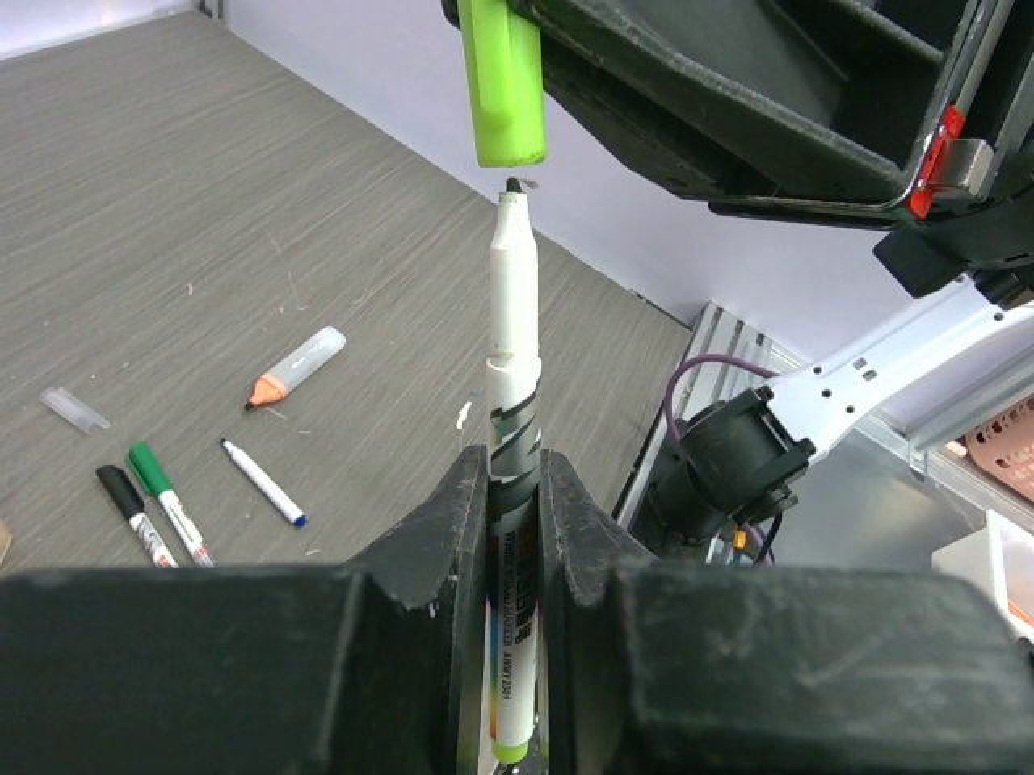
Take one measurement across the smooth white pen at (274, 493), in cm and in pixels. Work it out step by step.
Real size ≈ 8.6 cm
Endpoints: (223, 439), (303, 524)
Apparent size = sqrt((303 - 223)^2 + (524 - 439)^2) = 117 px
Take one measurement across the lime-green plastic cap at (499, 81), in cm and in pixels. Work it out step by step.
Real size ≈ 1.1 cm
Endpoints: (469, 85), (542, 76)
Apparent size = sqrt((542 - 469)^2 + (85 - 76)^2) = 74 px
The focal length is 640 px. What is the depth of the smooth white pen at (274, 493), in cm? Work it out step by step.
Depth = focal length * real size / apparent size = 640 * 8.6 / 117 = 47.0 cm
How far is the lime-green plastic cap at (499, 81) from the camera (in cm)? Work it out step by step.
Depth = focal length * real size / apparent size = 640 * 1.1 / 74 = 9.5 cm
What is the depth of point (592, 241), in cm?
77.3
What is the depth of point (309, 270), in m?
0.575
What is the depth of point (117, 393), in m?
0.445
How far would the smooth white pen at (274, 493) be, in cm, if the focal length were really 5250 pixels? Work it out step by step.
Depth = focal length * real size / apparent size = 5250 * 8.6 / 117 = 385.9 cm
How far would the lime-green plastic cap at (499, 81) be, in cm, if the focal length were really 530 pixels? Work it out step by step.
Depth = focal length * real size / apparent size = 530 * 1.1 / 74 = 7.9 cm
